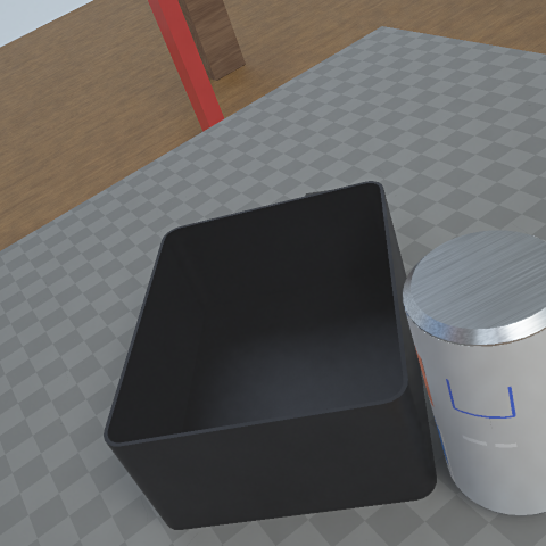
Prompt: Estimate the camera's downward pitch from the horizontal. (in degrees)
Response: about 36 deg

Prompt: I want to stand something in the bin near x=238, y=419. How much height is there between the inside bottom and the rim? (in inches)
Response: about 2.9 inches

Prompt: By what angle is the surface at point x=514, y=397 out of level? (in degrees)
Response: about 90 deg

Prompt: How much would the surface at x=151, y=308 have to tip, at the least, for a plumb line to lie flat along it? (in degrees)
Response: about 0 deg

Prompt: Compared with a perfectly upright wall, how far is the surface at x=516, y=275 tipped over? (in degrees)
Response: about 90 deg

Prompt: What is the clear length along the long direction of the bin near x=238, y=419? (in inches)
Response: about 7.0 inches

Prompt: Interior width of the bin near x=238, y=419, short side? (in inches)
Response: about 5.8 inches

